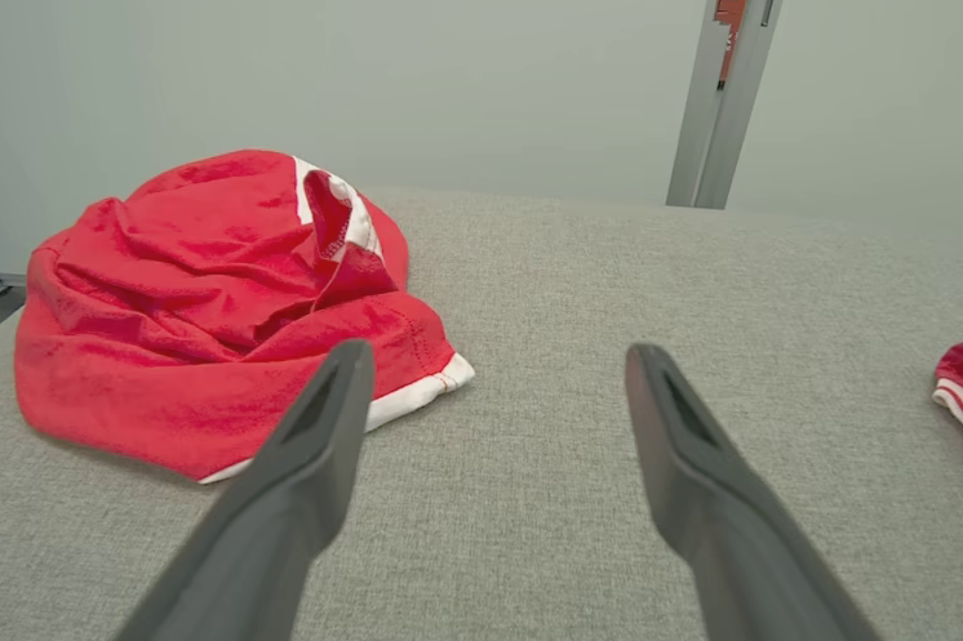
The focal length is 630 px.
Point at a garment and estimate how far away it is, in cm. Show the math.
Position in the image: (213, 276)
Edges: (17, 385), (407, 253)
Size in the image = sqrt((407 - 17)^2 + (385 - 253)^2) = 412 px
Real size: about 19.8 cm
Distance from the camera = focal length * real size / size in the image = 630 * 19.8 / 412 = 30.3 cm
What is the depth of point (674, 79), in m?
0.725
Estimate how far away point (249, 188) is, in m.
0.376
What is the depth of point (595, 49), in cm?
71.1
